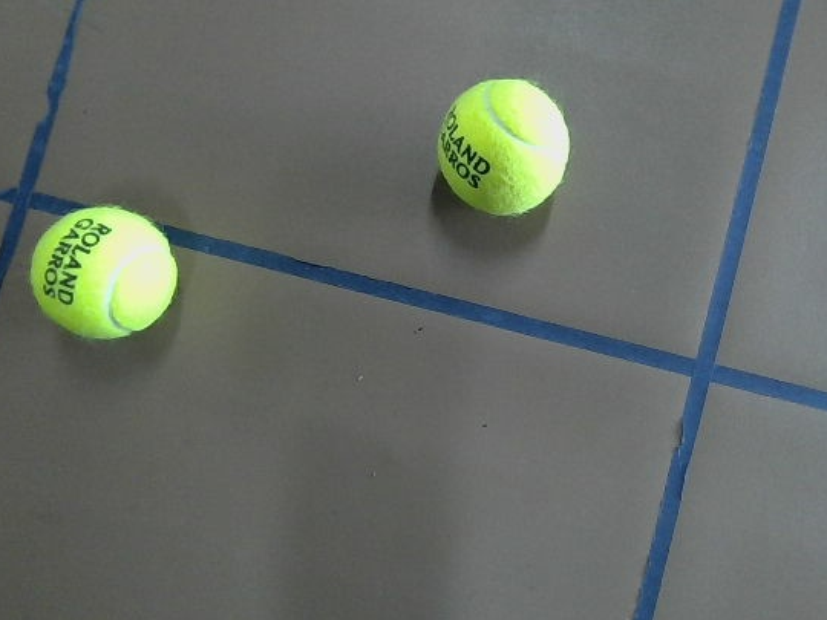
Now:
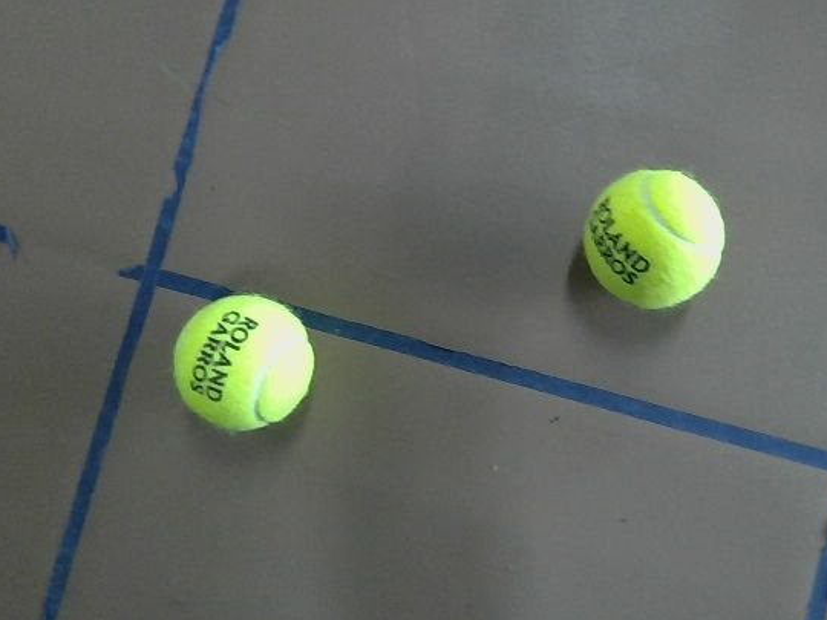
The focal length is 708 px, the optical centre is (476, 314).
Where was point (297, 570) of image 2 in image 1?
[168, 482]
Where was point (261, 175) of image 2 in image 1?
[132, 98]
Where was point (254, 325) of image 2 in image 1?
[107, 230]
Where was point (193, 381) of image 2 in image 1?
[45, 285]
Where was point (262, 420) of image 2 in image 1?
[119, 326]
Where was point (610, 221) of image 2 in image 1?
[454, 126]
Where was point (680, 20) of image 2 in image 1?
out of view
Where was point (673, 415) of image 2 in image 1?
[532, 324]
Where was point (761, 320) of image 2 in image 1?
[617, 232]
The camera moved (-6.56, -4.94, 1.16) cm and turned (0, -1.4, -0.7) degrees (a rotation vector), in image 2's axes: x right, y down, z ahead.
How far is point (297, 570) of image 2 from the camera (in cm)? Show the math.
Match in image 1: (168, 482)
Lens distortion: small
Corrected for the turn = (168, 482) rotated by (0, 1.4, 0.7) degrees = (186, 477)
Disparity in x = 186 - 297 = -111 px
Pixels from centre = 186 - 476 = -290 px
Depth = (focal length * move right - pixels from centre * move ahead) / disparity = (708 * (-6.56) - (-290) * 1.16) / (-111) = (-4644.48 - (-336.4)) / (-111) = -4308.08 / (-111) = 38.8 cm
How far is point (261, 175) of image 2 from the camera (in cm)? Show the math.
Match in image 1: (132, 98)
Lens distortion: small
Corrected for the turn = (132, 98) rotated by (0, 1.4, 0.7) degrees = (156, 96)
Disparity in x = 156 - 261 = -105 px
Pixels from centre = 156 - 476 = -320 px
Depth = (focal length * move right - pixels from centre * move ahead) / disparity = (708 * (-6.56) - (-320) * 1.16) / (-105) = (-4644.48 - (-371.2)) / (-105) = -4273.28 / (-105) = 40.7 cm
